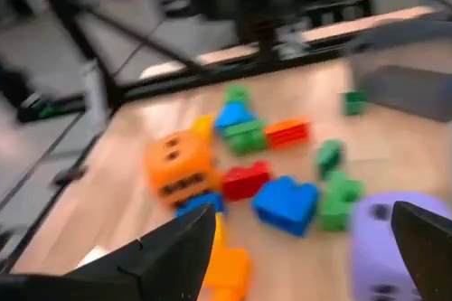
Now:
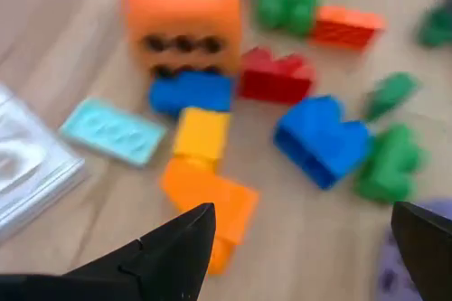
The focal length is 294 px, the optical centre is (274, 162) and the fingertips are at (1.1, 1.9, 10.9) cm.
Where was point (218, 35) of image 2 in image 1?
[199, 171]
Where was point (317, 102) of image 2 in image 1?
[274, 183]
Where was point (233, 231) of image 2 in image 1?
[235, 280]
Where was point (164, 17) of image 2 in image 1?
[166, 173]
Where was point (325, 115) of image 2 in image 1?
[281, 188]
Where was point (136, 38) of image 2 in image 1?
[157, 191]
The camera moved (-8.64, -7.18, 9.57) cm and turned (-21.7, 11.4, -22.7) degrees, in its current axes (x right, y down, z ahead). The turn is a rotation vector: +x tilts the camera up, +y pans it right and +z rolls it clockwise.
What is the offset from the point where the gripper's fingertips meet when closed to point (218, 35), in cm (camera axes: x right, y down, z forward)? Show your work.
Same point in image 1: (199, 171)
Lens distortion: small
Corrected for the turn = (199, 171) rotated by (21.7, -11.4, 22.7) degrees = (151, 5)
Disparity in x = 151 − 218 = -67 px
Pixels from centre = 151 − 274 = -123 px
Depth = (focal length × move right − pixels from centre × move ahead) / disparity = (294 × (-8.64) − (-123) × 9.57) / (-67) = (-2540.16 − (-1177.11)) / (-67) = -1363.05 / (-67) = 20.3 cm
Right of the camera = (x − centre x) × depth / focal length = (218 − 274) × 20.3 / 294 = -3.9 cm
Down from the camera = (y − centre y) × depth / focal length = (35 − 162) × 20.3 / 294 = -8.8 cm
Offset = (right, down, depth) − fingertips = (-3.9, -8.8, 20.3) − (1.1, 1.9, 10.9) = (-5.0, -10.7, 9.4) cm
Between the fingers? no
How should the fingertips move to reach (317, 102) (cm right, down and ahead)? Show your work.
Same point in image 1: (274, 183)
Lens distortion: small
Corrected for the turn = (274, 183) rotated by (21.7, -11.4, 22.7) degrees = (229, 57)
Disparity in x = 229 − 317 = -88 px
Pixels from centre = 229 − 274 = -45 px
Depth = (focal length × move right − pixels from centre × move ahead) / disparity = (294 × (-8.64) − (-45) × 9.57) / (-88) = (-2540.16 − (-430.65)) / (-88) = -2109.51 / (-88) = 24.0 cm
Right of the camera = (x − centre x) × depth / focal length = (317 − 274) × 24.0 / 294 = 3.5 cm
Down from the camera = (y − centre y) × depth / focal length = (102 − 162) × 24.0 / 294 = -4.9 cm
Offset = (right, down, depth) − fingertips = (3.5, -4.9, 24.0) − (1.1, 1.9, 10.9) = (2.4, -6.8, 13.1) cm
Between the fingers? no
